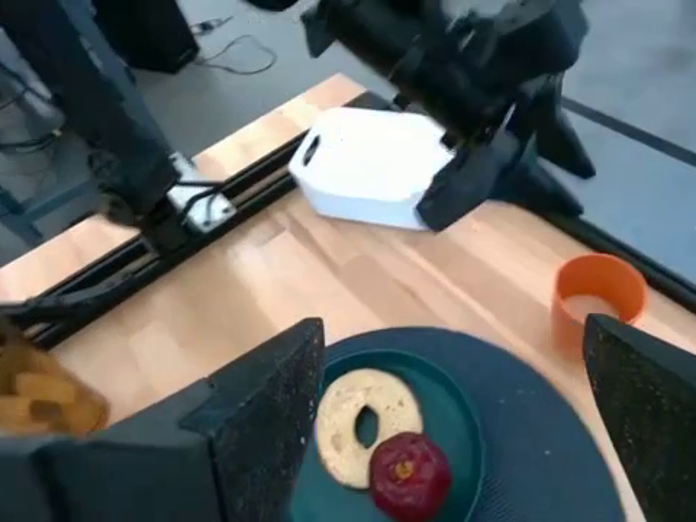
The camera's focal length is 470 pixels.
gripper has to go right for the cup at (x=602, y=287)?
Options: No | Yes
Yes
how far to strafe and how far to raise or lower to aim at the red fruit
Options: 0.9 cm left; 22.2 cm up | 0.9 cm left; 22.2 cm down
0.9 cm left; 22.2 cm down
Robot, how far forward along the gripper's axis is the red fruit from your fingertips?
Options: 36.2 cm | 17.7 cm | 74.0 cm | 151.2 cm
17.7 cm
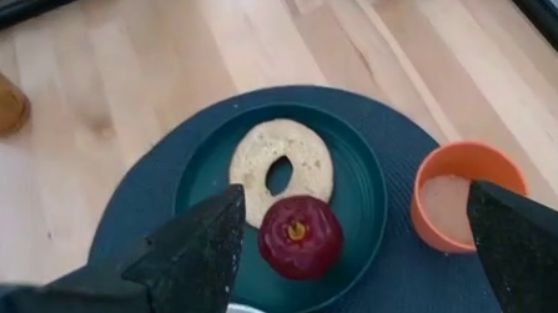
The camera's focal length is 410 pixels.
gripper has to go right for the red fruit?
Options: Yes | No
No
Robot, how far forward along the gripper's axis is the red fruit from your fingertips?
Options: 8.5 cm | 16.4 cm | 4.4 cm | 2.3 cm
16.4 cm
